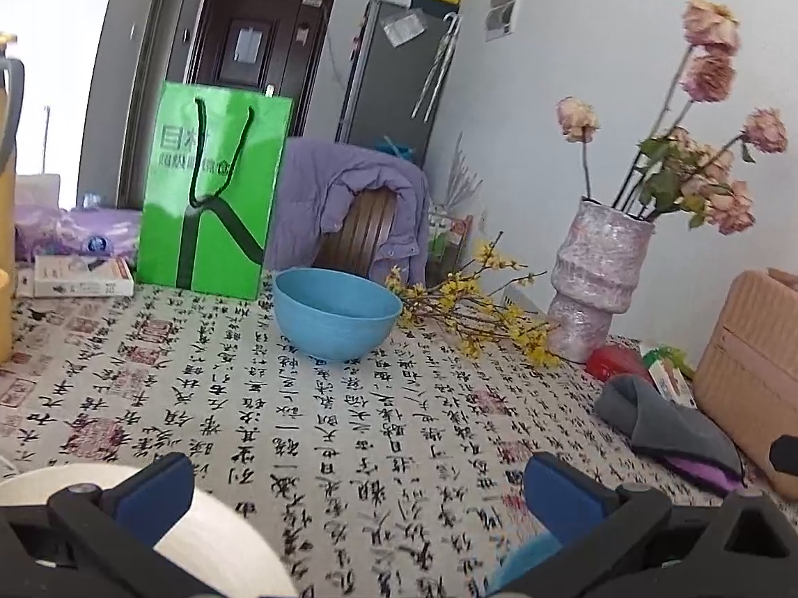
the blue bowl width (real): 12 centimeters
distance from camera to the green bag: 63 centimeters
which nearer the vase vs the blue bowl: the blue bowl
